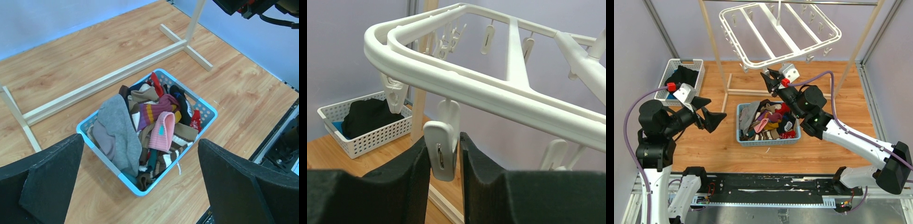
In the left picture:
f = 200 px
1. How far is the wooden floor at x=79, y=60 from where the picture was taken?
0.652 m.
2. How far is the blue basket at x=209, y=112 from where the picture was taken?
0.531 m.
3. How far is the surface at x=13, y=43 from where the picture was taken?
0.609 m.
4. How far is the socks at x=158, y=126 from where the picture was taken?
0.413 m.
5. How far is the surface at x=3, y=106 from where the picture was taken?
0.518 m.
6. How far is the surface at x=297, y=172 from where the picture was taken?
0.561 m.
